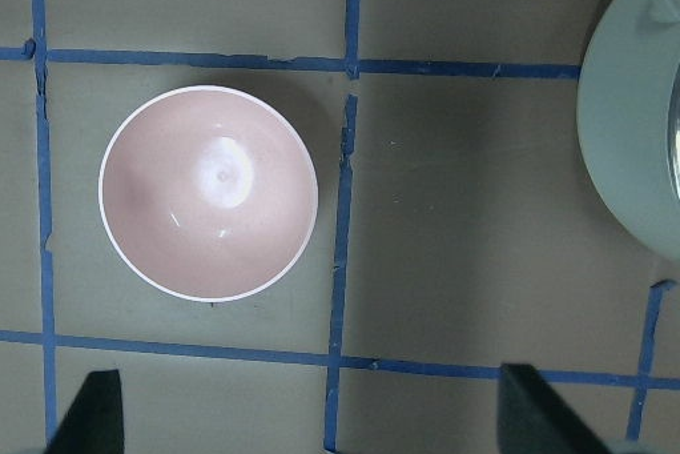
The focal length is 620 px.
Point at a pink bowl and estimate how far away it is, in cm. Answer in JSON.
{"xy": [208, 180], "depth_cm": 47.4}
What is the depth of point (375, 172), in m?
0.471
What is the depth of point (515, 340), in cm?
48.6
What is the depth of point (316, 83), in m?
0.463
